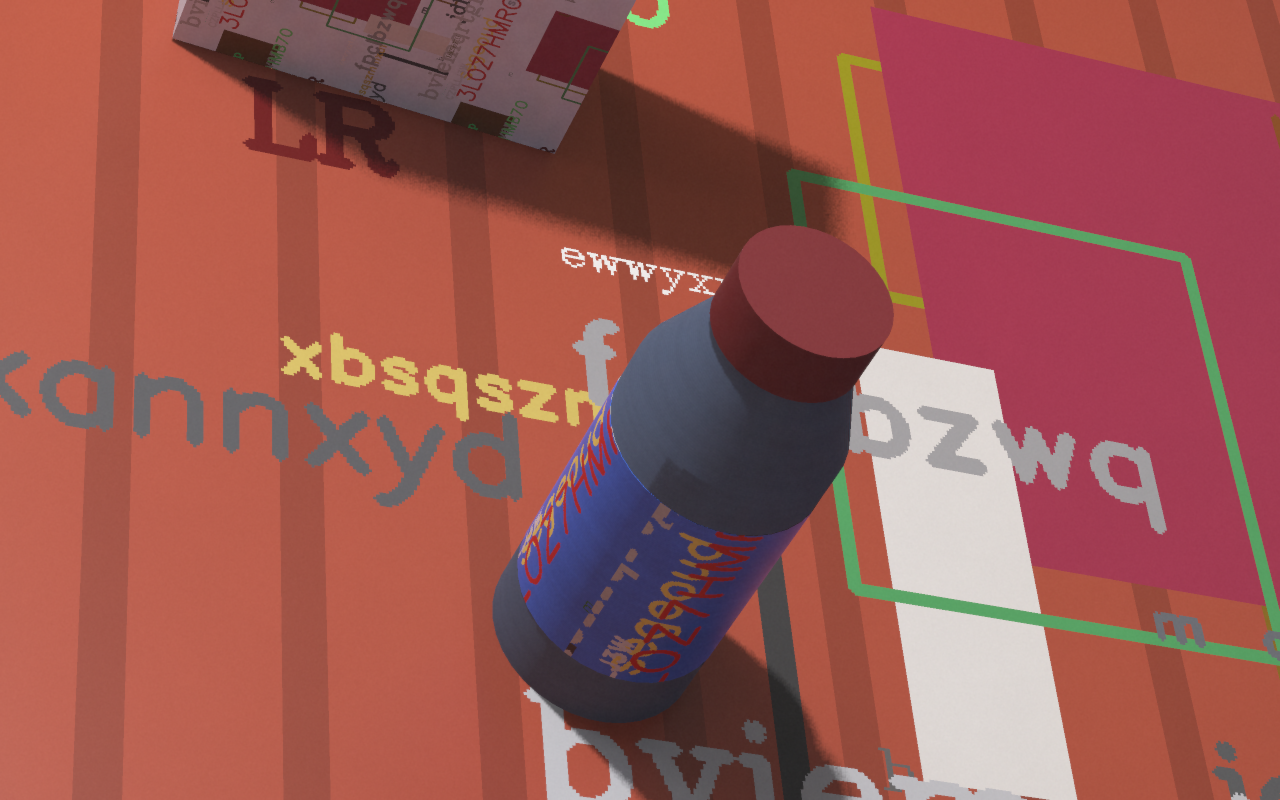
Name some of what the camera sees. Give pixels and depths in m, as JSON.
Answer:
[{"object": "bottle", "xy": [693, 479], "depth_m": 0.557}]

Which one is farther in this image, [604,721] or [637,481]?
[604,721]

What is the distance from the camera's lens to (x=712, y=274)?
701 millimetres

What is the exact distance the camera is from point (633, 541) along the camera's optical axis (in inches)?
22.55

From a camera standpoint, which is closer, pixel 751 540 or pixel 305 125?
pixel 751 540

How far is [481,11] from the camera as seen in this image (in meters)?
0.673

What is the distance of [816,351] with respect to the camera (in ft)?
1.765

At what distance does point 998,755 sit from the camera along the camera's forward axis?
0.645 m

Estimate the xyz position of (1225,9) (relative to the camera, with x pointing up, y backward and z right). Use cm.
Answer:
(10.6, -84.0, 15.8)

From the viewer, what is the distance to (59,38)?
670mm

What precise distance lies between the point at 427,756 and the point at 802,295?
119 millimetres

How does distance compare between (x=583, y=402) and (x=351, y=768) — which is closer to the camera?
(x=351, y=768)

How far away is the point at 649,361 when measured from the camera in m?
0.563

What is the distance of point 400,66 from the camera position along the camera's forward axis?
68.6cm

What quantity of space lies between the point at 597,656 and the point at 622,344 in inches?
4.01

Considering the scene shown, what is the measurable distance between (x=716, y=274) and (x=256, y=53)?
0.373 ft

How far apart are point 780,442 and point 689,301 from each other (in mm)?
144

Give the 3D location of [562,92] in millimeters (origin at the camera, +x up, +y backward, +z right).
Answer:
(68, -690, -17)
